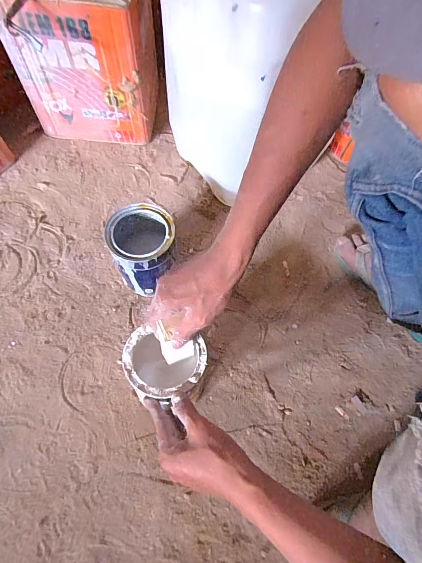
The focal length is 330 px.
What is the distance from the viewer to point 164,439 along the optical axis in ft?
1.178

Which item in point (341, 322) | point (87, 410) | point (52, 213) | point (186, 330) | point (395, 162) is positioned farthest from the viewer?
point (52, 213)

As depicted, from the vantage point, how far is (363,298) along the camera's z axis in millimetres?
629

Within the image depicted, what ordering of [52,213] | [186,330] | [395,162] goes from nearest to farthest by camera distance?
[395,162], [186,330], [52,213]

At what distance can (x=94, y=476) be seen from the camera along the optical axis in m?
0.467

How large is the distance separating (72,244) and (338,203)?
22.38 inches

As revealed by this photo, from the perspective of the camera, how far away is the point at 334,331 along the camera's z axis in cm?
59.0

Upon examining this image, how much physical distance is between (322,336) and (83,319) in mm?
431

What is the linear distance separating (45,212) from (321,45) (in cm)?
59.7

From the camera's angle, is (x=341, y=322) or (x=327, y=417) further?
(x=341, y=322)

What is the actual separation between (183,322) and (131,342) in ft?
0.342

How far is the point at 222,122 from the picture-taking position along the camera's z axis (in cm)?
55.0

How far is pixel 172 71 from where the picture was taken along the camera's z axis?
1.977ft

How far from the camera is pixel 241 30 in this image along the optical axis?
42.6cm

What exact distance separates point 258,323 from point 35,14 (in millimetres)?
624

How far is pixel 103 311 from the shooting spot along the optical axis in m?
0.595

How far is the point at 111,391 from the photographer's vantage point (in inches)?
20.79

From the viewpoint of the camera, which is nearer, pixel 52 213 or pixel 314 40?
pixel 314 40

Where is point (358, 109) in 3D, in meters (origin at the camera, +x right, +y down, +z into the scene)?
(0.128, -0.145, 0.292)

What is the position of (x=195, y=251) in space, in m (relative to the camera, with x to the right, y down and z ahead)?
(-0.030, -0.056, 0.663)

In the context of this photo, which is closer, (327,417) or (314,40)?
(314,40)

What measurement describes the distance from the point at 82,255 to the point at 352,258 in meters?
0.521

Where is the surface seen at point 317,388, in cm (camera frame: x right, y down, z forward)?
(18.3, 18.5, 54.3)
